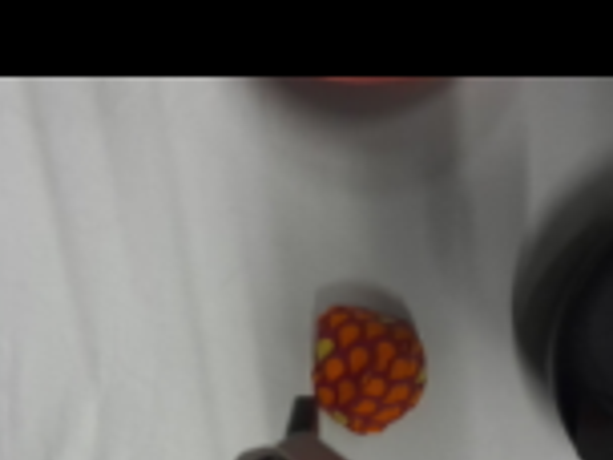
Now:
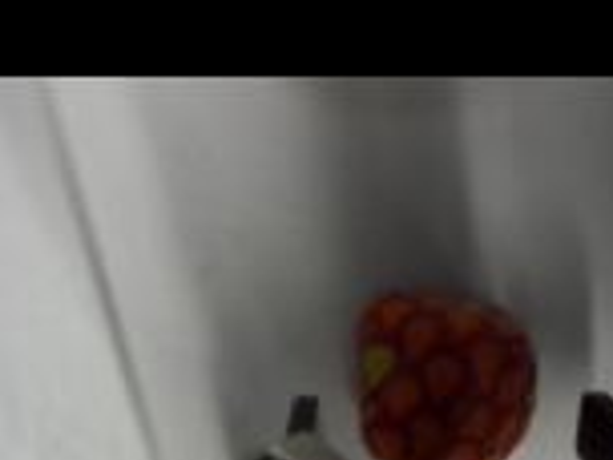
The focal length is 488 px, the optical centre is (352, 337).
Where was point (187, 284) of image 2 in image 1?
[208, 285]
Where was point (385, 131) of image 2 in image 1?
[339, 202]
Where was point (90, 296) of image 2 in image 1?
[146, 287]
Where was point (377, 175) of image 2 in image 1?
[332, 228]
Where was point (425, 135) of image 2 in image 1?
[364, 206]
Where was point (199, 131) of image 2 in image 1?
[224, 192]
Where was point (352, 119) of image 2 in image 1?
[319, 193]
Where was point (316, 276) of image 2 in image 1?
[290, 287]
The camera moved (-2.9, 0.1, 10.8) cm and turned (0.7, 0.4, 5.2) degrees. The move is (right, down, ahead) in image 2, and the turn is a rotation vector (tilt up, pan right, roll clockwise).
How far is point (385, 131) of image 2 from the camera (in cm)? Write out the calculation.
Match in image 1: (339, 202)
Lens distortion: small
With the camera's turn undone = (339, 202) rotated by (-0.7, -0.4, -5.2) degrees = (324, 210)
Disparity in y = 210 - 131 = 79 px
Pixels from centre = 210 - 337 = -127 px
Depth = (focal length * move down - pixels from centre * move ahead) / disparity = (488 * 0.1 - (-127) * 10.8) / 79 = (48.8 - (-1371.6)) / 79 = 1420.4 / 79 = 18.0 cm
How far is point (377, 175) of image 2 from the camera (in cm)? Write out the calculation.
Match in image 1: (332, 228)
Lens distortion: small
With the camera's turn undone = (332, 228) rotated by (-0.7, -0.4, -5.2) degrees = (319, 237)
Disparity in y = 237 - 175 = 62 px
Pixels from centre = 237 - 337 = -100 px
Depth = (focal length * move down - pixels from centre * move ahead) / disparity = (488 * 0.1 - (-100) * 10.8) / 62 = (48.8 - (-1080)) / 62 = 1128.8 / 62 = 18.2 cm
